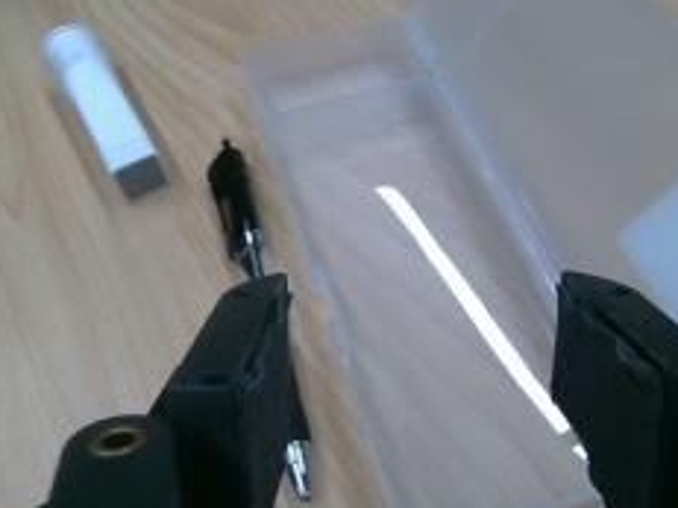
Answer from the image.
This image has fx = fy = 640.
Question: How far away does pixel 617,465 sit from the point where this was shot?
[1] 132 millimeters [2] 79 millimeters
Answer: [2]

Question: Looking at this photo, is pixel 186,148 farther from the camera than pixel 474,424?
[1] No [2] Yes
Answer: [2]

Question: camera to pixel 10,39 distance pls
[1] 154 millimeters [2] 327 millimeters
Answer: [2]

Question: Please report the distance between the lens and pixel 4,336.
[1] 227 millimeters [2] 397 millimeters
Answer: [1]

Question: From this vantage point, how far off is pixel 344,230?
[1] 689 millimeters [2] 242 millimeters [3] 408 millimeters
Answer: [2]

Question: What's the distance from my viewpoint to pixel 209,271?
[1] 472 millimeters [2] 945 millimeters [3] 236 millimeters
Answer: [3]

